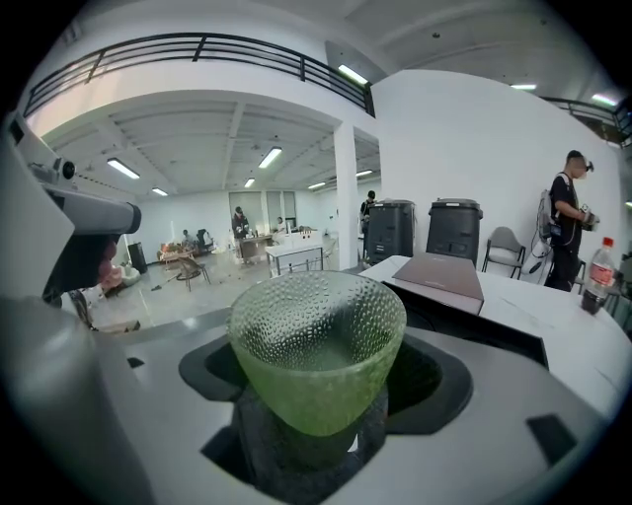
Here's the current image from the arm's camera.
Q1. Estimate how far pixel x=288, y=262 lies from pixel x=211, y=192 in the physical scene.
A) 30.7 ft B) 16.6 ft C) 9.0 ft D) 4.9 ft
A1. B)

Q2. Let me know the depth of pixel x=211, y=192.
A) 9.6 ft B) 6.0 ft C) 15.2 ft D) 24.1 ft
A2. C)

Q3. Depth estimate for pixel x=262, y=133, please.
A) 12.5 ft B) 7.3 ft
A3. B)

Q4. From this vantage point, how far off is pixel x=288, y=262?
A) 6.1 ft B) 28.8 ft C) 13.2 ft D) 62.6 ft
A4. A)

Q5. Let me know the depth of pixel x=212, y=261.
A) 20.3 ft B) 13.4 ft
A5. B)

Q6. Assess if pixel x=285, y=163 is at a larger distance from the camera than pixel x=434, y=229.
A) No B) Yes
A6. B)

Q7. What's the distance to pixel x=376, y=156 from the camera position?
A) 11.7 ft B) 3.1 ft C) 6.1 ft D) 22.6 ft
A7. A)

